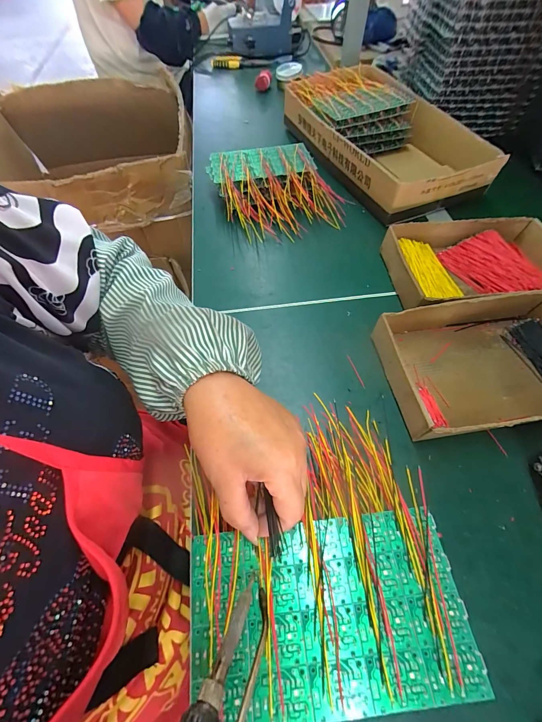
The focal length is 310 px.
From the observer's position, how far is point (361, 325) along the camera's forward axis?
1.361 ft

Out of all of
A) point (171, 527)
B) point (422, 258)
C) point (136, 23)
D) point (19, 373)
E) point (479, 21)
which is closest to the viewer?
point (19, 373)

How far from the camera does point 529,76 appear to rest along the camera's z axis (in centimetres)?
57.3

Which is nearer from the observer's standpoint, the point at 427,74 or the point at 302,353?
the point at 302,353

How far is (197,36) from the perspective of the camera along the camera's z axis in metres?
1.058

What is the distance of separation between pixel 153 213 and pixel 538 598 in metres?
0.778

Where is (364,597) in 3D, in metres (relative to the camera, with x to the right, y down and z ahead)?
(0.062, 0.156, 0.206)

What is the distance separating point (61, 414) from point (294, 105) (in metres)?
0.713

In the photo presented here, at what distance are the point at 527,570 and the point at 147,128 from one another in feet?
3.806

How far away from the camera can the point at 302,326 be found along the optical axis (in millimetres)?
419

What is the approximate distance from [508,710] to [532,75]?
915 mm

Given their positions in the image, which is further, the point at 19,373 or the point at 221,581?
the point at 221,581

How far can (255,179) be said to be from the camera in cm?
52.7

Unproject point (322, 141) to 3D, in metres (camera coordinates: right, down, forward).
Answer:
(0.095, -0.408, 0.580)

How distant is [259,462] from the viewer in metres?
0.190

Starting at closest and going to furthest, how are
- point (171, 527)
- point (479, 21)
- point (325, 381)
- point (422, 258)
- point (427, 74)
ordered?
point (171, 527) → point (325, 381) → point (422, 258) → point (479, 21) → point (427, 74)

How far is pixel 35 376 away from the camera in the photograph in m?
0.181

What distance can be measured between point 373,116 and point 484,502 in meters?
0.656

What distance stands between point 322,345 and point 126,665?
0.346 meters

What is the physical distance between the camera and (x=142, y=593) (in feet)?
0.819

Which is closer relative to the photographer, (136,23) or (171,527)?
(171,527)

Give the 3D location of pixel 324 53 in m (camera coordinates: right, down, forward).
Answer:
(0.156, -0.904, 0.915)

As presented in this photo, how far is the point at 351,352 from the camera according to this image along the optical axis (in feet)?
1.282
